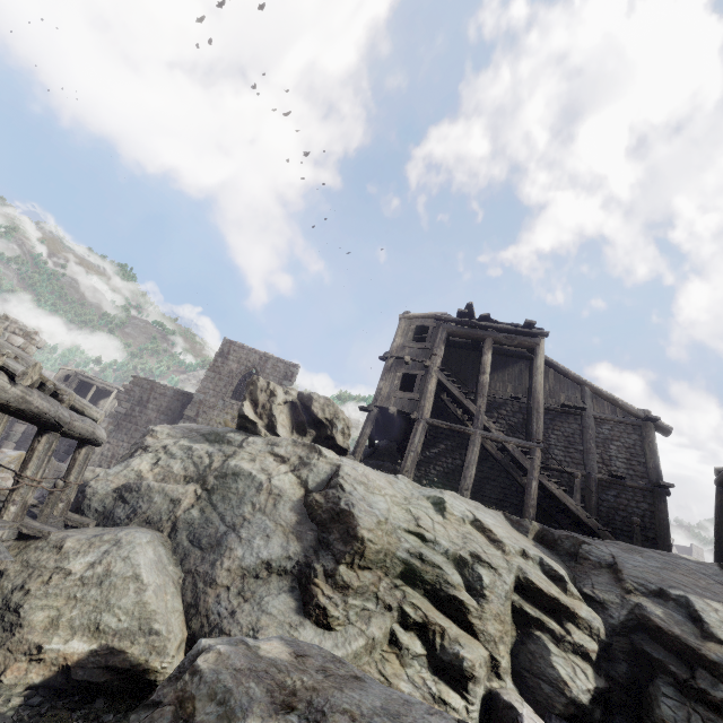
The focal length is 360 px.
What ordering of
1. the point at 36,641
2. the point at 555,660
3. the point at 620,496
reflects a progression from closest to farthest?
the point at 36,641 < the point at 555,660 < the point at 620,496

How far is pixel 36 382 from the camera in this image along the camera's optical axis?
664 centimetres

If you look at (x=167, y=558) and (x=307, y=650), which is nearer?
(x=307, y=650)

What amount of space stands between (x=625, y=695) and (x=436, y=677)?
434 cm

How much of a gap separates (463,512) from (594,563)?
3960 mm

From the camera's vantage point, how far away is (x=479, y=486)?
52.8 feet

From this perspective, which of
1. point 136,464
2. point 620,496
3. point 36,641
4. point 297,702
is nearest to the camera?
point 297,702

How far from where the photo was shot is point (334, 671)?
3.18m

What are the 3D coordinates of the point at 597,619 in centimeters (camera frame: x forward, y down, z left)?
(838, 598, -546)

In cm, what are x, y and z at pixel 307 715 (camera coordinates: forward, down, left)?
(259, 254, 38)

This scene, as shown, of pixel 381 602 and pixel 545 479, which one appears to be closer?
pixel 381 602

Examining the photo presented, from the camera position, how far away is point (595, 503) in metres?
14.9

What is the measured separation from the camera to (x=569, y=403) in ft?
54.7

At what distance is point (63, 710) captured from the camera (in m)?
5.48

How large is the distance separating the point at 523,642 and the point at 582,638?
1281mm

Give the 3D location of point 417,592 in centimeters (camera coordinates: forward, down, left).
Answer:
(811, 518, -125)

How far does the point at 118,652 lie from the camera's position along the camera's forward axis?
20.2 ft

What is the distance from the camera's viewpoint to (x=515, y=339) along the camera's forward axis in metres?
17.0

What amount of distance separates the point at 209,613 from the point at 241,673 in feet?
18.0

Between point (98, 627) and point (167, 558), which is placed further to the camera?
point (167, 558)

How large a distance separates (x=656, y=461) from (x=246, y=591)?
660 inches

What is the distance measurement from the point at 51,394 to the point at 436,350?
1413 centimetres

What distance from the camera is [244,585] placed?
777cm
